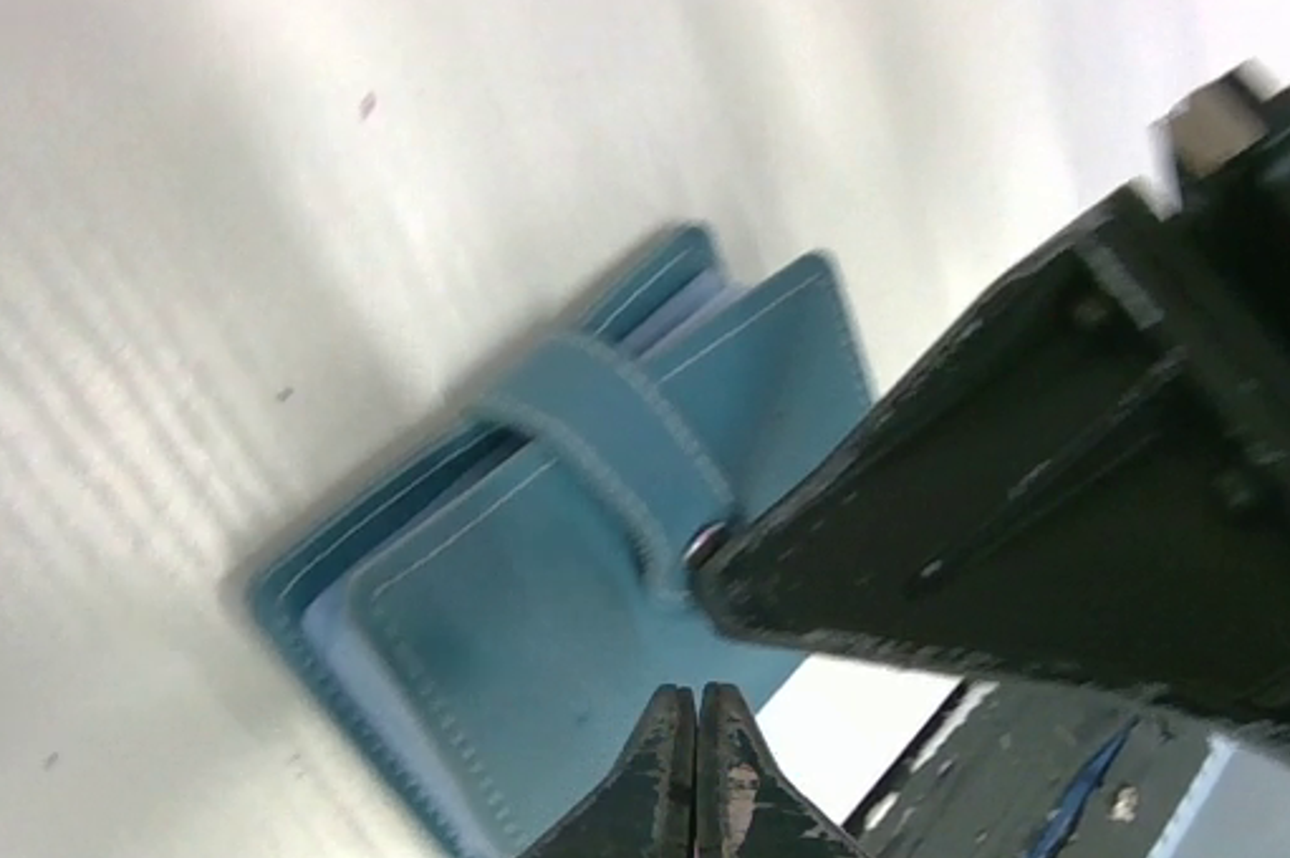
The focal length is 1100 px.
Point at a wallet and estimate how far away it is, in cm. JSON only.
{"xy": [483, 619], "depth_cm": 15.3}
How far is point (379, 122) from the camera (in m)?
0.156
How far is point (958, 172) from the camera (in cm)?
25.1
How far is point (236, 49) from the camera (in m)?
0.141
